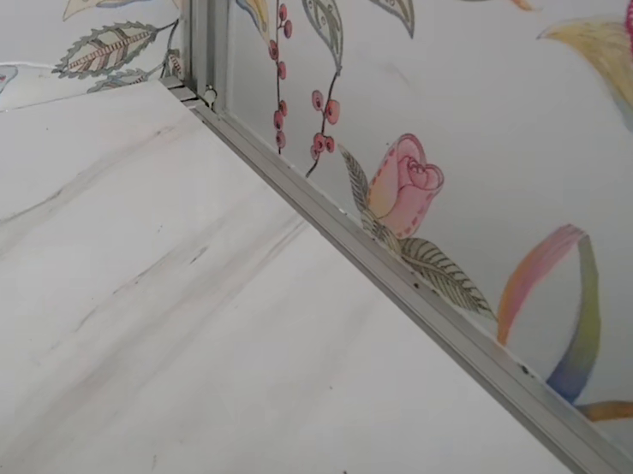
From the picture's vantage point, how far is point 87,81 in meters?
0.50

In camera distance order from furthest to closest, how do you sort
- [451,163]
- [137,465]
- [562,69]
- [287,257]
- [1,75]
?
1. [1,75]
2. [451,163]
3. [287,257]
4. [562,69]
5. [137,465]

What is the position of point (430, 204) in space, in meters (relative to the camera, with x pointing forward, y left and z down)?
(0.380, -0.063, -0.020)

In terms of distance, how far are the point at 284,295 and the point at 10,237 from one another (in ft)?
0.52

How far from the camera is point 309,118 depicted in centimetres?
45.5

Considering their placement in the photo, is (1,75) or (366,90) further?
(1,75)

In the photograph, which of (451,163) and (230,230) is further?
(451,163)

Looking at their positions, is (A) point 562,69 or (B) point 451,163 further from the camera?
(B) point 451,163

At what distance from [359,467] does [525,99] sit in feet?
0.60

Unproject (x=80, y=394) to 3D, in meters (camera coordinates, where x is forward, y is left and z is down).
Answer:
(0.232, 0.100, 0.063)

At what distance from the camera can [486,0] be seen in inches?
12.32

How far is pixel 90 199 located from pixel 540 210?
0.25 meters

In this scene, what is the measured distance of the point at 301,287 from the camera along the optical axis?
30.5 cm

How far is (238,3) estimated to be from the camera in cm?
49.8

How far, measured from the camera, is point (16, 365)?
23.6 cm

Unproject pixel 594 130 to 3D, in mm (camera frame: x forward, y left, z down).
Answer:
(291, -115, -45)

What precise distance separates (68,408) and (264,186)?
191 millimetres

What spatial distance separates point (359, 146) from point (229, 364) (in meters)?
0.21

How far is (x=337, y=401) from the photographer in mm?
254

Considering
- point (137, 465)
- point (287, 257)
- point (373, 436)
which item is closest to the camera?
point (137, 465)

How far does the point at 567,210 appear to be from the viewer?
312 millimetres

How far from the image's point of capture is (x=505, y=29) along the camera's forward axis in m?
0.31

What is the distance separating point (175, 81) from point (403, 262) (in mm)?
279
